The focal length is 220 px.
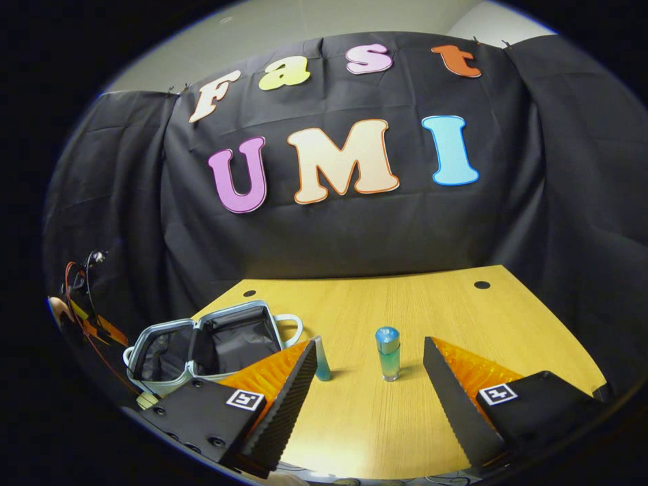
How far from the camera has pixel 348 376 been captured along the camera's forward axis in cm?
36.6

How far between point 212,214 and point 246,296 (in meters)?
0.44

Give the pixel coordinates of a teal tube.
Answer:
(322, 359)

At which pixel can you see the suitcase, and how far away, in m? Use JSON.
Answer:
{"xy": [204, 344], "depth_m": 0.460}

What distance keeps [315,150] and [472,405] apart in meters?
0.82

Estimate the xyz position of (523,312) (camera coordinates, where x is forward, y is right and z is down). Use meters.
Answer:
(0.355, 0.491, 0.198)

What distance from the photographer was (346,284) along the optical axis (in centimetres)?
79.3

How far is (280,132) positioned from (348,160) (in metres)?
0.31

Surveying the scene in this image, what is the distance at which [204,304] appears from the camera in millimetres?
1127

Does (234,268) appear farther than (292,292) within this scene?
Yes

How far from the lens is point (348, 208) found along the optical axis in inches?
29.62

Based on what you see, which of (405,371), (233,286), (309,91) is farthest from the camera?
(233,286)

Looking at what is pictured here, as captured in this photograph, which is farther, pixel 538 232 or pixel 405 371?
pixel 538 232

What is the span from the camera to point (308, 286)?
840 millimetres

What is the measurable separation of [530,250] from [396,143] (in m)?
0.71

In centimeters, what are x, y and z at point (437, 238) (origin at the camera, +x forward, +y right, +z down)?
(69.5, 39.3, -2.2)

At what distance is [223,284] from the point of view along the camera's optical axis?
104.0cm

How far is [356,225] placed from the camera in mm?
764

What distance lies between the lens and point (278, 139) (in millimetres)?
755

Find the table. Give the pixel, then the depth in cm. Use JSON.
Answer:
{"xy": [478, 317], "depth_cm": 41.7}

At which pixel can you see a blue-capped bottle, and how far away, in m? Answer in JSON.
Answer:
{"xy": [387, 353], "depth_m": 0.304}
